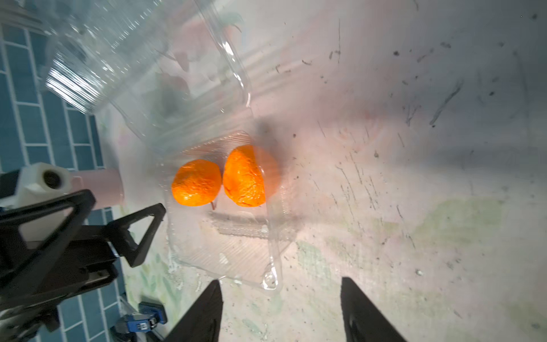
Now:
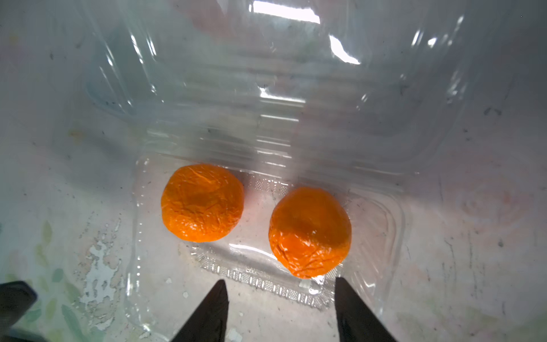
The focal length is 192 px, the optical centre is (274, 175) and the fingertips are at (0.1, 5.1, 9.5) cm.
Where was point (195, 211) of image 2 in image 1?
[181, 182]
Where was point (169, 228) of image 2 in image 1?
[176, 200]
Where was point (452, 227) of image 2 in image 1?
[337, 154]
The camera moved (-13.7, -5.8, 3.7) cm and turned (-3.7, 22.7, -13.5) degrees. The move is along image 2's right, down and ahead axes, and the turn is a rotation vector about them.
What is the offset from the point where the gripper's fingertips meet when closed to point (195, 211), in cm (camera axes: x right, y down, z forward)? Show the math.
Match in image 1: (181, 182)
Lens distortion: small
Without the rotation = (181, 182) rotated by (3.7, -22.7, 13.5) degrees = (60, 129)
Shift in x = 60 - 195 = -135 px
Pixels from centre = 60 - 274 = -214 px
Depth = (focal length * move right - pixels from centre * move ahead) / shift = (192 * (-13.7) - (-214) * 3.7) / (-135) = (-2630.4 - (-791.8)) / (-135) = -1838.6 / (-135) = 13.6 cm
Right of the camera ~ -5.6 cm
Down from the camera ~ 2.3 cm
Offset = (right, down, depth) - fingertips = (-5.6, 2.3, 13.6) - (0.1, 5.1, 9.5) = (-5.7, -2.8, 4.1) cm
If I closed now, would that point be between the fingertips? no
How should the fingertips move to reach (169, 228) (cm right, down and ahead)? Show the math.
Match in image 1: (176, 200)
Lens distortion: small
Without the rotation = (176, 200) rotated by (3.7, -22.7, 13.5) degrees = (45, 151)
Shift in x = 45 - 169 = -124 px
Pixels from centre = 45 - 274 = -229 px
Depth = (focal length * move right - pixels from centre * move ahead) / shift = (192 * (-13.7) - (-229) * 3.7) / (-124) = (-2630.4 - (-847.3)) / (-124) = -1783.1 / (-124) = 14.4 cm
Right of the camera ~ -7.9 cm
Down from the camera ~ 3.6 cm
Offset = (right, down, depth) - fingertips = (-7.9, 3.6, 14.4) - (0.1, 5.1, 9.5) = (-8.0, -1.5, 4.9) cm
If I closed now, would that point be between the fingertips? no
